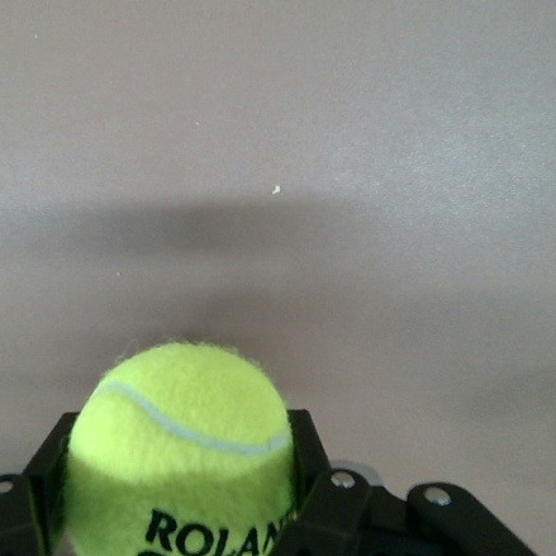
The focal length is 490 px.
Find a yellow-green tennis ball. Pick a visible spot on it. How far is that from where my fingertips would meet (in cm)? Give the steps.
Where the fingertips would meet: pixel (185, 432), depth ≈ 16.4 cm
Yellow-green tennis ball: pixel (180, 455), depth ≈ 11.4 cm
Ahead = object depth − fingertip depth = 11.4 − 16.4 = -5.0 cm
Right of the fingertips ≈ 0.2 cm
Down from the fingertips ≈ -1.3 cm
Total distance = √(ahead² + right² + down²) = √((-5.0)² + 0.2² + (-1.3)²) = 5.2 cm
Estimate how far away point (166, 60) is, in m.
0.278
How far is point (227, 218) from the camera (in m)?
0.280
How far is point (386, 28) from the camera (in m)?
0.251
